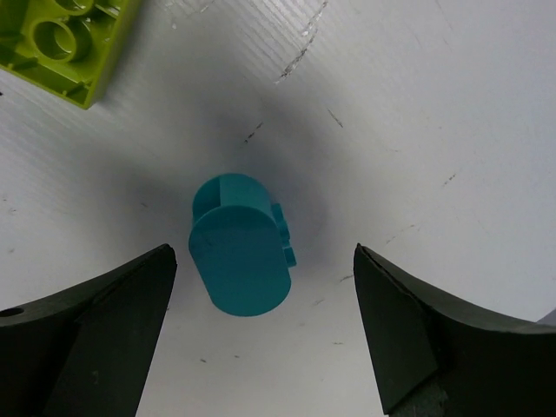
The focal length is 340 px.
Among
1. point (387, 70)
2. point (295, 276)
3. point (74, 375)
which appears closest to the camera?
point (74, 375)

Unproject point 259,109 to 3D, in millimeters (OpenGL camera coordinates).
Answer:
(-8, 46, -148)

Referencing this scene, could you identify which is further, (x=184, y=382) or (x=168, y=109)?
(x=184, y=382)

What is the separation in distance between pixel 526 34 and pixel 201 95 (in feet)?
0.48

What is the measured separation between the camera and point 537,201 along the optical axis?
0.665 ft

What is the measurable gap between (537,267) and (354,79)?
0.19 m

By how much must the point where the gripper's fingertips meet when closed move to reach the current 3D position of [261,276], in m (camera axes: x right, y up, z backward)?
(-0.001, -0.012, -0.007)

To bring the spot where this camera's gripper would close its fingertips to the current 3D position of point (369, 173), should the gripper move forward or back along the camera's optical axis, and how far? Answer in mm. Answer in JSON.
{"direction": "forward", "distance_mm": 24}

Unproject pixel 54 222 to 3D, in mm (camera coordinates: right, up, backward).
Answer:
(-106, -4, -159)

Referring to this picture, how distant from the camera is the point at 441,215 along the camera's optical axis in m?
0.20

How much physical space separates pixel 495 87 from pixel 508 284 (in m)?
0.15

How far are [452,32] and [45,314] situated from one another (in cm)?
17.6

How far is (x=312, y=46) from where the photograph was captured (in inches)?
5.47

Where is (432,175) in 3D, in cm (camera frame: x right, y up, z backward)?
(8.2, 2.1, -18.0)

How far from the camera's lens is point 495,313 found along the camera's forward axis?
0.08 metres

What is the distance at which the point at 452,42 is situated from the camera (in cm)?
14.7

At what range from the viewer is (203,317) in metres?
0.20

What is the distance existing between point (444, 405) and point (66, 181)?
0.530ft

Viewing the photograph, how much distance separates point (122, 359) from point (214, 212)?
0.197ft

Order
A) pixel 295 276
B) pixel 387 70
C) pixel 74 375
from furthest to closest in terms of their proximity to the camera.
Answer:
pixel 295 276 → pixel 387 70 → pixel 74 375

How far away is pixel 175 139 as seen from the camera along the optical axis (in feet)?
0.49

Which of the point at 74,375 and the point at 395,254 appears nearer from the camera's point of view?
the point at 74,375

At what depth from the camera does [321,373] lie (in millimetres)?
254

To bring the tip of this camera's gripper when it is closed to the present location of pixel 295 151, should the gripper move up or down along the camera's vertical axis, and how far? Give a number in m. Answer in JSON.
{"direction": "up", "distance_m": 0.046}

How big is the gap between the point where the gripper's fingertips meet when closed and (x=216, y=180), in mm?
40

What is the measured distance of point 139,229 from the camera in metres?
0.17

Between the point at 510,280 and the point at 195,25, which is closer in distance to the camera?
the point at 195,25
